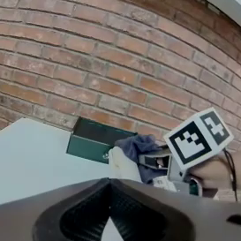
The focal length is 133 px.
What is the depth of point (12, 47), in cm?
43.2
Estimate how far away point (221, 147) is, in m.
0.150
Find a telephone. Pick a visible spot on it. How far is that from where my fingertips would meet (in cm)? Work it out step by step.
Where the fingertips would meet: at (118, 174), depth ≈ 11.0 cm
Telephone: at (122, 162), depth ≈ 30.8 cm
Forward = object depth − fingertip depth = 30.8 − 11.0 = 19.8 cm
Right of the fingertips ≈ 2.4 cm
Down from the fingertips ≈ 6.7 cm
Distance = √(forward² + right² + down²) = √(19.8² + 2.4² + 6.7²) = 21.0 cm
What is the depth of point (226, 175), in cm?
15.5
